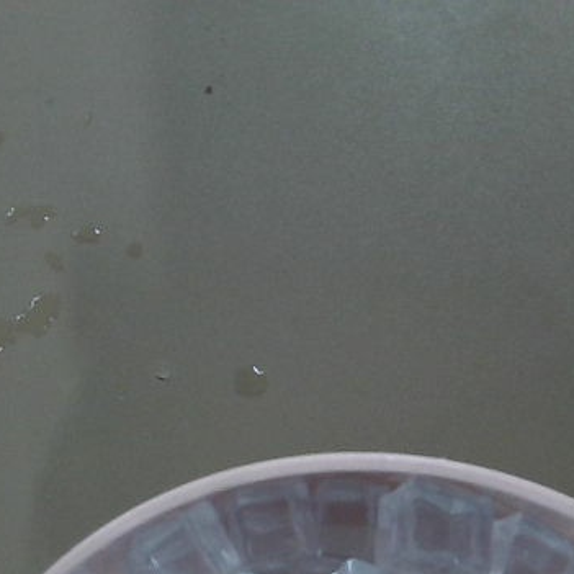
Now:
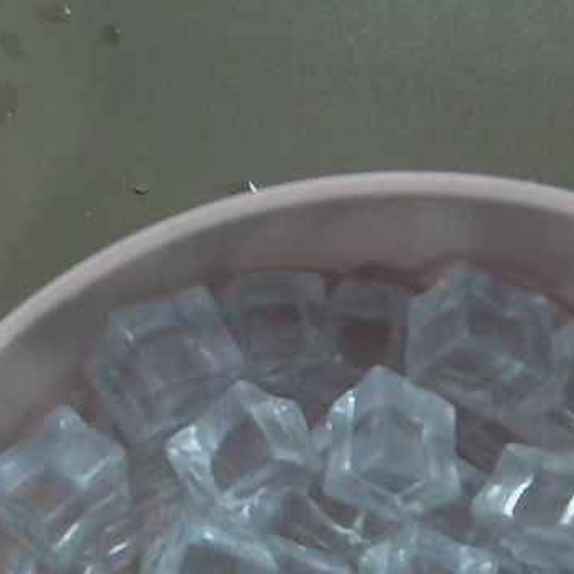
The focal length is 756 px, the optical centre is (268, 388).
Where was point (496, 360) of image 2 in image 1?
[449, 553]
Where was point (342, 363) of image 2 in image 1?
[323, 556]
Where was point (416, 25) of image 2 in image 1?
[388, 234]
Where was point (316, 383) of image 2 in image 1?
[305, 567]
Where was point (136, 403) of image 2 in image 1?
out of view
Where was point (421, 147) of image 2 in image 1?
[397, 334]
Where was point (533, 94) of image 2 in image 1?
[491, 286]
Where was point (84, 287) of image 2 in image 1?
[113, 532]
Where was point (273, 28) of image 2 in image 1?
[269, 241]
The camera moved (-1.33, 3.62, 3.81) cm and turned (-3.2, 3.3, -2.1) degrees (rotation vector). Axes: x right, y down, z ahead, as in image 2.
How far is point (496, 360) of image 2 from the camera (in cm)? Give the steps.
In image 1: (449, 553)
Lens distortion: small
Without the rotation = (449, 553) rotated by (3.2, -3.3, 2.1) degrees = (397, 513)
Shift in y = 513 - 360 = 153 px
Pixels from centre = 513 - 388 = 125 px
Depth = (focal length * move down - pixels from centre * move ahead) / shift = (756 * 3.62 - 125 * 3.81) / 153 = (2736.72 - 476.25) / 153 = 2260.47 / 153 = 14.8 cm
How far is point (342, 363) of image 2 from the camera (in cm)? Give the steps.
In image 1: (323, 556)
Lens distortion: small
Without the rotation = (323, 556) rotated by (3.2, -3.3, 2.1) degrees = (274, 513)
Shift in y = 513 - 363 = 150 px
Pixels from centre = 513 - 388 = 125 px
Depth = (focal length * move down - pixels from centre * move ahead) / shift = (756 * 3.62 - 125 * 3.81) / 150 = (2736.72 - 476.25) / 150 = 2260.47 / 150 = 15.1 cm
